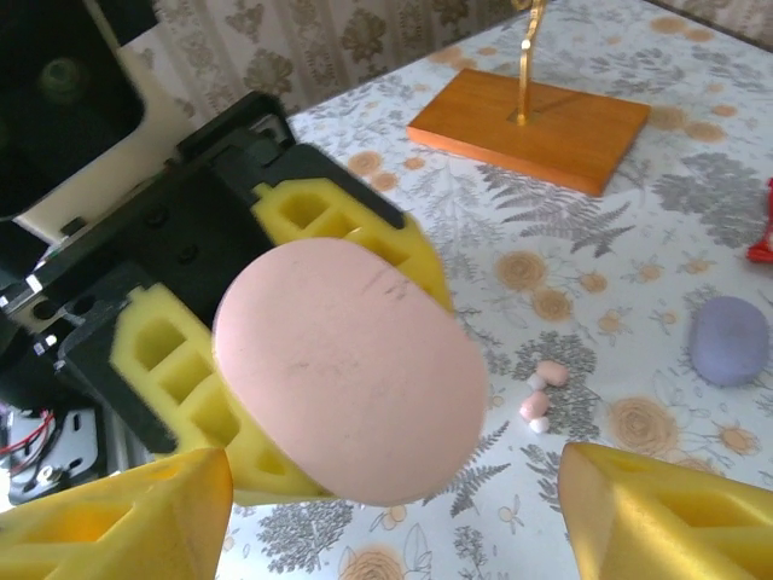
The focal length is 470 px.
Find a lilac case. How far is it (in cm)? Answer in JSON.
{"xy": [730, 341], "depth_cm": 29.8}
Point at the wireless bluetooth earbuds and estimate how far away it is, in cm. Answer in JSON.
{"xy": [540, 393], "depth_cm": 31.7}
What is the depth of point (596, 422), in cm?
31.0
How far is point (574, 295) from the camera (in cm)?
36.8
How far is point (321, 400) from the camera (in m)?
0.086
